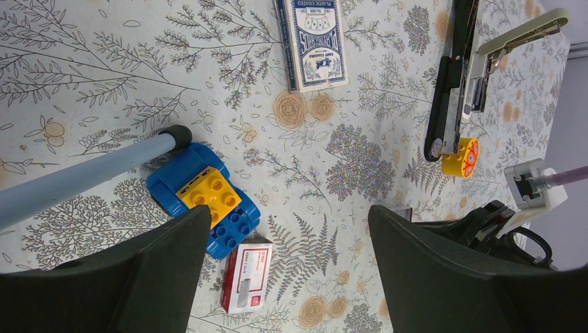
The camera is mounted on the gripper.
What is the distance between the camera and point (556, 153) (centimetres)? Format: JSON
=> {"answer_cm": 73.9}
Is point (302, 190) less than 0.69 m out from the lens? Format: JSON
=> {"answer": true}
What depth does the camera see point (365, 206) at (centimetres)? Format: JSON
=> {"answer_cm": 38.1}
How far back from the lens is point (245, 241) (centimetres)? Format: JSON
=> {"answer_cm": 29.1}
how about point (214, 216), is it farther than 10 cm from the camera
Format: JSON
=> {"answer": true}
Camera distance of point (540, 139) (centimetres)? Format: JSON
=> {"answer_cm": 67.8}
